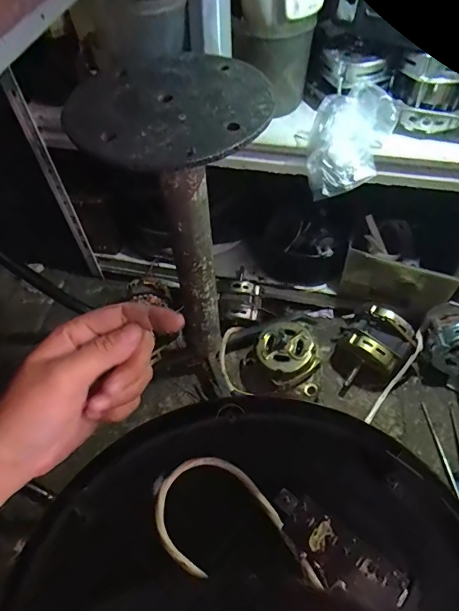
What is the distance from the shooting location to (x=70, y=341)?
9.95 inches

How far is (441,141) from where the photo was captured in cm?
61.4

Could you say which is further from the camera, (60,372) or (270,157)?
(270,157)

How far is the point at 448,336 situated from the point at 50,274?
0.923m

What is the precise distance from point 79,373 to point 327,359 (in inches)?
27.96

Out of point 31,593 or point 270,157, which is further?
point 270,157

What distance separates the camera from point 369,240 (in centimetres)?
75.7

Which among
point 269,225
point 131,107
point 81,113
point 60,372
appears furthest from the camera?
point 269,225

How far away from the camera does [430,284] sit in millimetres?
783

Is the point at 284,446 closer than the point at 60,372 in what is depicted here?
No

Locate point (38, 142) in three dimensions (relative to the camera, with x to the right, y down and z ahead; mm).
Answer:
(-340, -292, 724)

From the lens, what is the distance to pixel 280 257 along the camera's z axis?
0.904 m

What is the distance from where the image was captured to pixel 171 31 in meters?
0.545

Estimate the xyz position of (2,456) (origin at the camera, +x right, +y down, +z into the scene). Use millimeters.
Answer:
(-128, 85, 229)

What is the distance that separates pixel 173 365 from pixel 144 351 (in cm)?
58.8

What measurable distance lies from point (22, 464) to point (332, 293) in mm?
753

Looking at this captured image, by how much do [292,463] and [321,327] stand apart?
0.630 m

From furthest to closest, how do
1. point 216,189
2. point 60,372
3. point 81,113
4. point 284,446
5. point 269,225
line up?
point 269,225
point 216,189
point 81,113
point 284,446
point 60,372

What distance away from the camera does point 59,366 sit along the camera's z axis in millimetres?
237

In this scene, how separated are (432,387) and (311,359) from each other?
26.3cm

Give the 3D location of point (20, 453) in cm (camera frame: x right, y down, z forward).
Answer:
(-12.0, 8.5, 23.3)

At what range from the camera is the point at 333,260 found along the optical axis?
85.3 cm

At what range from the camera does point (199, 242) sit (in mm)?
557
